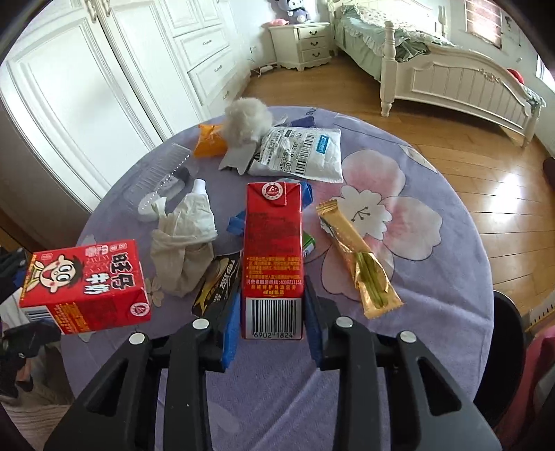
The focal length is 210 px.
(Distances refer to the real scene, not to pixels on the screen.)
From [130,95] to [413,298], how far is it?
0.879m

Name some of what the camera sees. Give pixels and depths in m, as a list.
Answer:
- desk (451,263): 0.132 m
- gold snack wrapper (360,256): 0.150 m
- barcode carton (272,256): 0.103 m
- orange packet (207,140): 0.258 m
- white printed pouch (301,152): 0.210 m
- crumpled white tissue (183,239): 0.167 m

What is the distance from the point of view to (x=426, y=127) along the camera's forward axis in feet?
3.331

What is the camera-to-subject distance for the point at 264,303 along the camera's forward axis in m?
0.098

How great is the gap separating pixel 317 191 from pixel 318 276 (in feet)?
0.281

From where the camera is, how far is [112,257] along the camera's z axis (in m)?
0.102

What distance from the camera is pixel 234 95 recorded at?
1474 millimetres

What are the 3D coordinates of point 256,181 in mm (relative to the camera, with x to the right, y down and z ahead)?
(-17, -55, 229)

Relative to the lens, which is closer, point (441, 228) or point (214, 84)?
point (441, 228)

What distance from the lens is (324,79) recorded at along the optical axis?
5.201 feet

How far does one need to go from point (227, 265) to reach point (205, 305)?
3.9cm

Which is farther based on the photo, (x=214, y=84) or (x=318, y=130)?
(x=214, y=84)

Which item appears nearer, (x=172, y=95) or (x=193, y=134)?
(x=193, y=134)

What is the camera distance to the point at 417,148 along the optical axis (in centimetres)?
92.2

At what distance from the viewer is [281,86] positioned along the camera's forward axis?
5.344ft

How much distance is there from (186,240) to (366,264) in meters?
0.144

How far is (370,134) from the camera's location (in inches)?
8.95

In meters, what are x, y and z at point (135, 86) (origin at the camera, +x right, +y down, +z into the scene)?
(-0.484, -0.515, 0.506)
